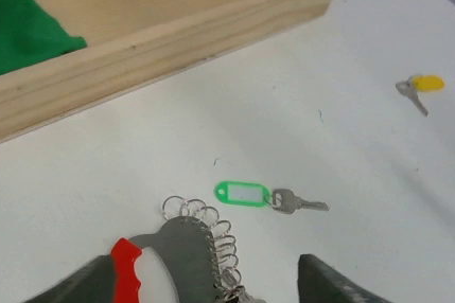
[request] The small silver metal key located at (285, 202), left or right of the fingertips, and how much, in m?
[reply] Right 0.069 metres
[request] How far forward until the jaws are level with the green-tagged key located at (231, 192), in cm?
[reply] Approx. 16.0 centimetres
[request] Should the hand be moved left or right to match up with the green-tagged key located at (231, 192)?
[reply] Right
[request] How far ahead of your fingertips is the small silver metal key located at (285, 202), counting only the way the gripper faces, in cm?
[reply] Approx. 15.5 centimetres
